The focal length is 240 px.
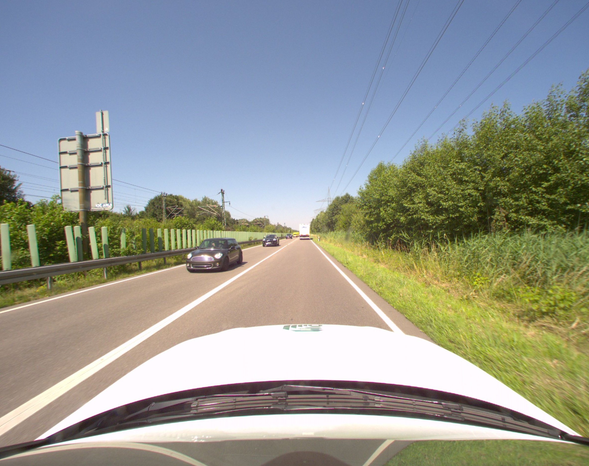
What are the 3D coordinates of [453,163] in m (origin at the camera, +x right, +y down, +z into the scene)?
(6.70, -2.85, 9.97)

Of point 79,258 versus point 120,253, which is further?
point 120,253

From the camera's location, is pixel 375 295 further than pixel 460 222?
No

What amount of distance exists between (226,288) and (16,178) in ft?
152

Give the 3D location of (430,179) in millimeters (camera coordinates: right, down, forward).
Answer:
(5762, -2214, 10038)

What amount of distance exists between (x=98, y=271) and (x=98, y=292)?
3.85 m

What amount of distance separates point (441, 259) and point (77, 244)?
12049 millimetres

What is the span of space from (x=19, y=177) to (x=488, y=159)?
52.3 meters

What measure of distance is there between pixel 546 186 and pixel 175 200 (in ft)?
269

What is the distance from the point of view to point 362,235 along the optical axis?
25.6 meters

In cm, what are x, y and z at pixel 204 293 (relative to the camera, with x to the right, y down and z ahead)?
(-235, 158, 644)

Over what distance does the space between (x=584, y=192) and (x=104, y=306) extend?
43.5 feet

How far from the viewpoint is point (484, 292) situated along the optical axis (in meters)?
5.35

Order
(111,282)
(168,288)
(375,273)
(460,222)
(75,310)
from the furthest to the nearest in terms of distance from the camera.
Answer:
(460,222)
(111,282)
(375,273)
(168,288)
(75,310)

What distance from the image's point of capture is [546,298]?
394cm

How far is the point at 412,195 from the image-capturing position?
13.3 metres

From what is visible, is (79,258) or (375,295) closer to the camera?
(375,295)

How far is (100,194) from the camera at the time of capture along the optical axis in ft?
34.4

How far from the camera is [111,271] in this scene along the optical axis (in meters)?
10.0

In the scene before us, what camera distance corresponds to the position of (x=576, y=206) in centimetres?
691

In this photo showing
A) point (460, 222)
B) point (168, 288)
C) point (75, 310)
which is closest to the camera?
point (75, 310)

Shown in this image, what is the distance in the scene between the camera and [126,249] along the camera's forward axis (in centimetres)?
1035

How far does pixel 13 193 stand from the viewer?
3461 cm
